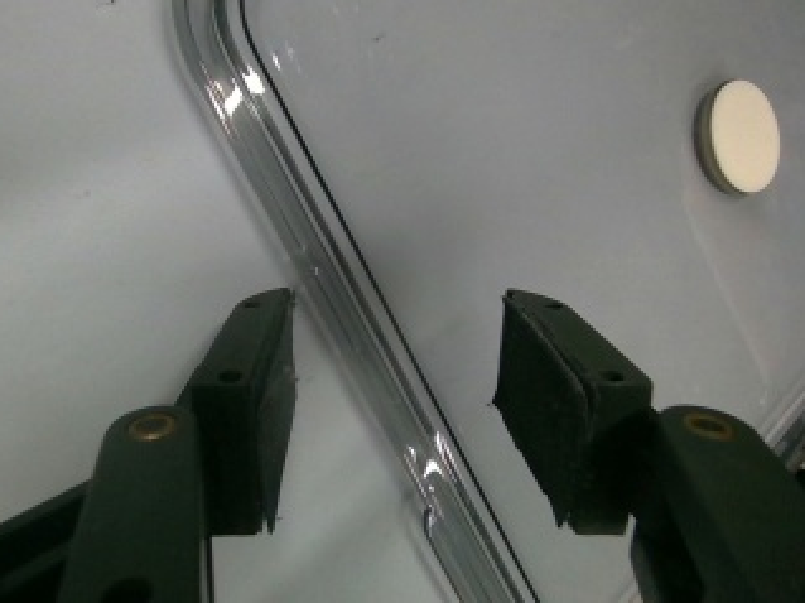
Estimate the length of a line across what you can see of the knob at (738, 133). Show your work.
True size ~ 3.6 cm
Edge pixels: (738, 79), (738, 193)
Apparent size = 193 - 79 = 114 px
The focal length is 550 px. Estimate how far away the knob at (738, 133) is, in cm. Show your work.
Distance from the camera = focal length * true size / apparent size = 550 * 3.6 / 114 = 17.4 cm
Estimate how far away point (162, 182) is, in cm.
9.9
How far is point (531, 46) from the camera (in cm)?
13.9
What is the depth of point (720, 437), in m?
0.063
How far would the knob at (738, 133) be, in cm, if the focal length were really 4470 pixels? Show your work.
Distance from the camera = focal length * true size / apparent size = 4470 * 3.6 / 114 = 141.2 cm
